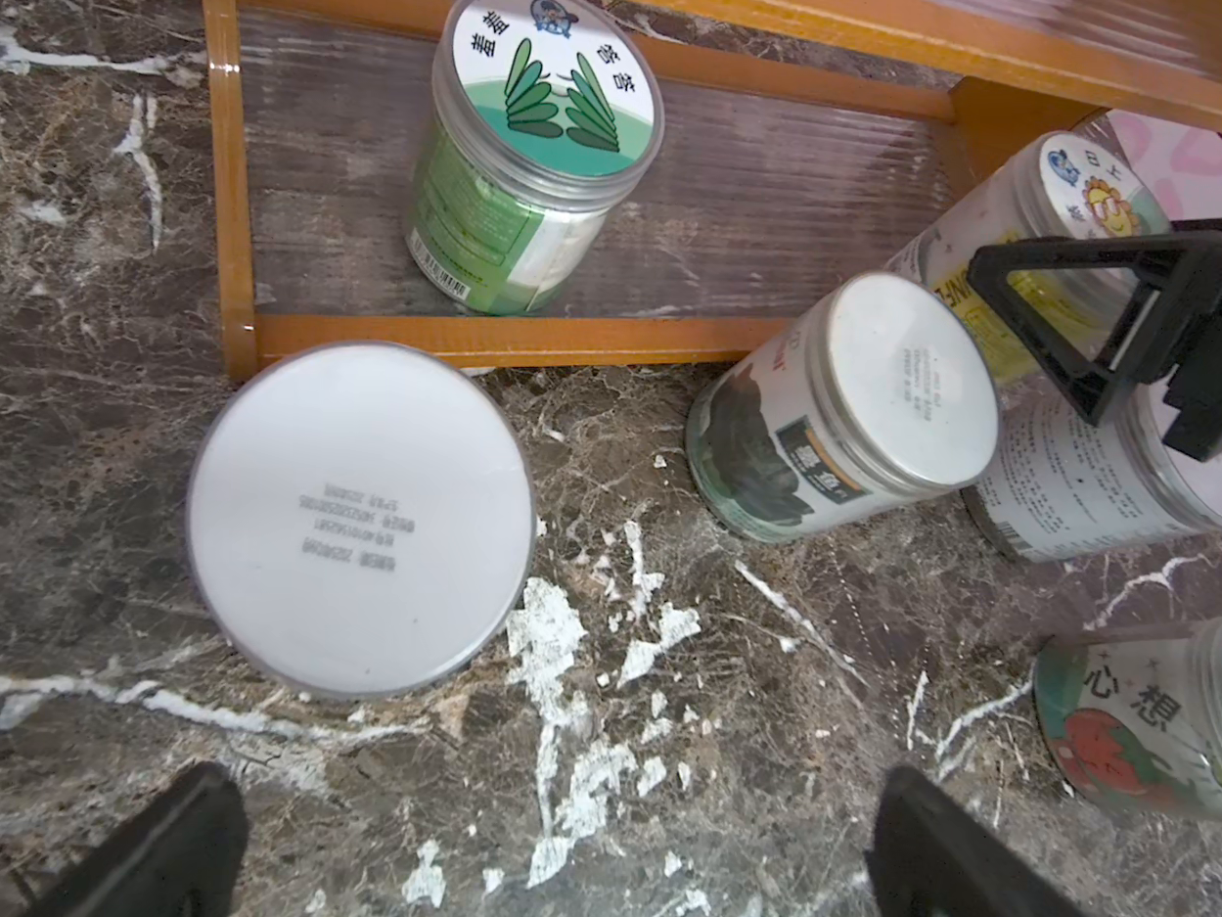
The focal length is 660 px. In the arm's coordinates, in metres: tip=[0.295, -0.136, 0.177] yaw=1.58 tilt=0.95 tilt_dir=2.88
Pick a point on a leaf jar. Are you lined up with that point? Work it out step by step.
Leaf jar: pixel (544, 141)
Going straight down, the gripper lands at: (390, 769)
Error right in the picture ≈ 0.016 m
Error up in the picture ≈ 0.176 m
Picture right, in the arm's axes = (cos(yaw), sin(yaw)) = (cos(1.58), sin(1.58)) = (-0.009, 1.000)
Picture up, in the arm's axes = (-sin(yaw), cos(yaw)) = (-1.000, -0.009)
Move = error right × picture right + error up × picture up = 0.016 × (-0.009, 1.000) + 0.176 × (-1.000, -0.009) = (-0.176, 0.014) m
Target = tip + move = (0.295, -0.136) + (-0.176, 0.014) = (0.119, -0.122) m
Length of the move = √((-0.176)² + 0.014²) = 0.177 m
Lined up (within 0.02 m)? 0.177 ≥ 0.02, so no
